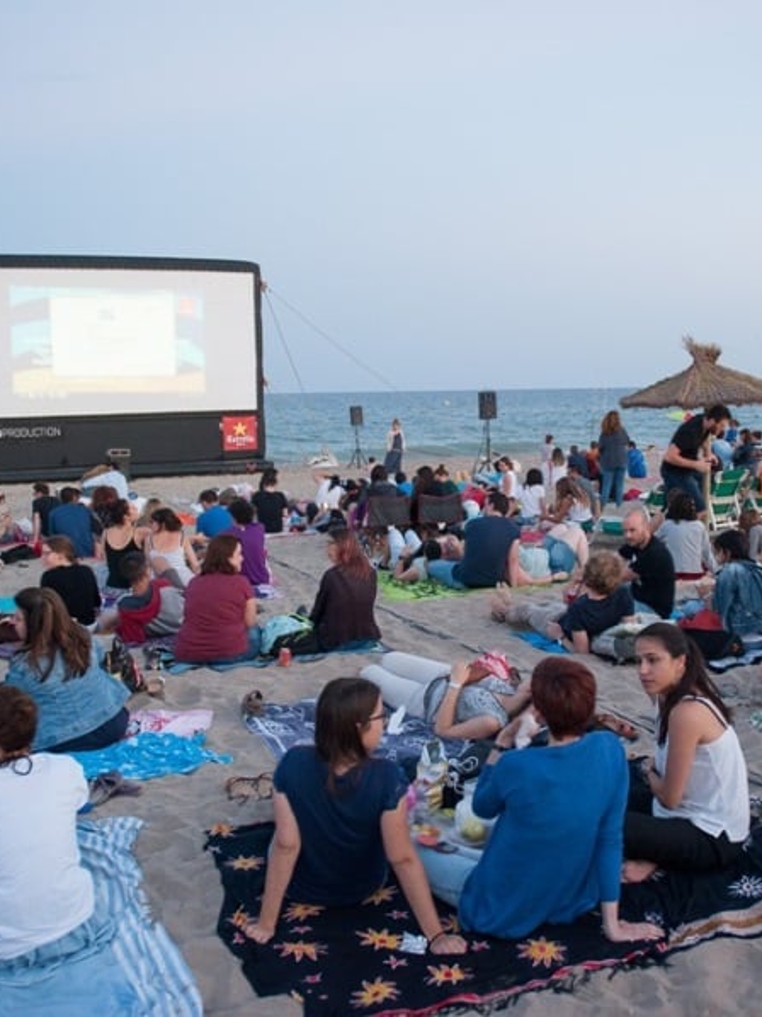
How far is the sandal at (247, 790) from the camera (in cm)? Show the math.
Opposite edges: (223, 791), (271, 786)
Physical span ≈ 20.4 cm
Span in the image = √((271 - 223)² + (791 - 786)²) = 48 px
Focal length ≈ 1020 px
Distance = focal length × physical span / span in the image = 1020 × 20.4 / 48 = 433.5 cm
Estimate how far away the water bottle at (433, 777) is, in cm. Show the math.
Opposite edges: (439, 738), (427, 806)
Physical span ≈ 27.4 cm
Span in the image = √((439 - 427)² + (806 - 738)²) = 69 px
Distance = focal length × physical span / span in the image = 1020 × 27.4 / 69 = 405.0 cm
